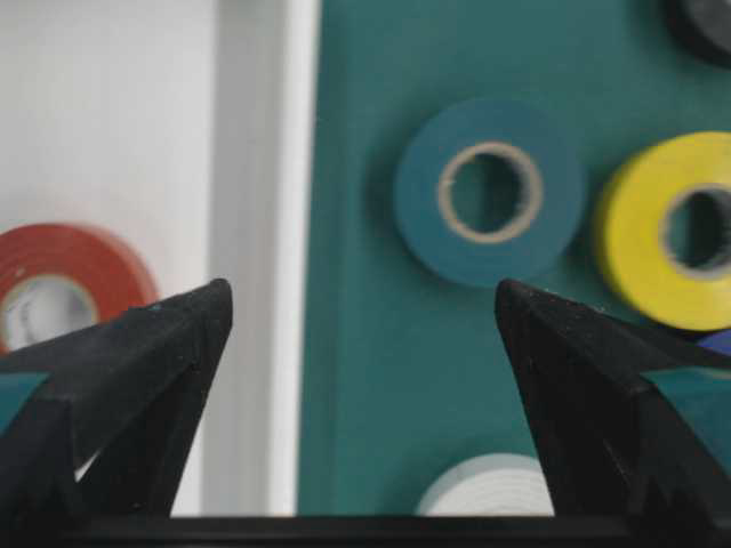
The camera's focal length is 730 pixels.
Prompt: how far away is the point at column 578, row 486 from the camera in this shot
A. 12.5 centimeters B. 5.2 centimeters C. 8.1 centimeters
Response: A

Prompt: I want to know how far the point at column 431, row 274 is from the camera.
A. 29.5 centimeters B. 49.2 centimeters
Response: A

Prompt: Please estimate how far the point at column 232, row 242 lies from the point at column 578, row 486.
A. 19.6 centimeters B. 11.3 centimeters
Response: A

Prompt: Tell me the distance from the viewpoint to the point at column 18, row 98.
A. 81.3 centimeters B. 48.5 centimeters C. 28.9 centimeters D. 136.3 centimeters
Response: C

